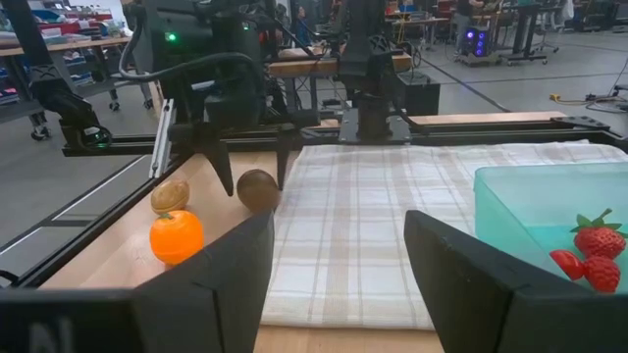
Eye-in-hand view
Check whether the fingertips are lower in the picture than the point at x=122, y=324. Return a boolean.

False

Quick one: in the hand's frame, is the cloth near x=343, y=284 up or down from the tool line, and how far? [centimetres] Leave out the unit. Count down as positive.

13.7

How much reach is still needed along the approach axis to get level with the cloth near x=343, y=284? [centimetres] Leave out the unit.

13.5

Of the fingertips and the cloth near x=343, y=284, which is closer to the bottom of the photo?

The cloth near x=343, y=284

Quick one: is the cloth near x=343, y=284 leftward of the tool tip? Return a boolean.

False

